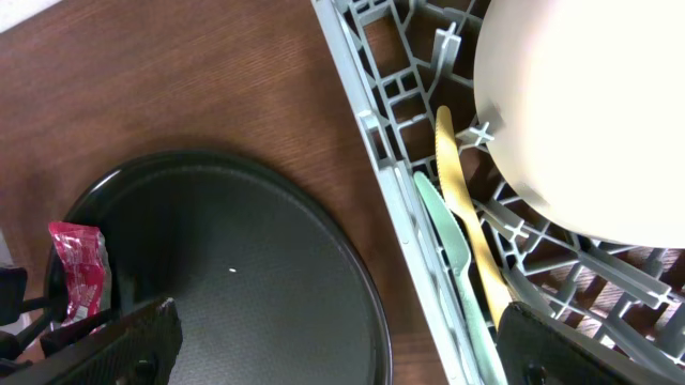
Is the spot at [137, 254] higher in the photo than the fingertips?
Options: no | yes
yes
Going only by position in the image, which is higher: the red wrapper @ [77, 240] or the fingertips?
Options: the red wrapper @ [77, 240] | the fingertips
the red wrapper @ [77, 240]
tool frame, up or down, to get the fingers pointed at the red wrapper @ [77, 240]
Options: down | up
down
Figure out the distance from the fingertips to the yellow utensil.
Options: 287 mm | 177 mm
177 mm
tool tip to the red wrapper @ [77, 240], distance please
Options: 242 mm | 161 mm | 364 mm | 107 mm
364 mm
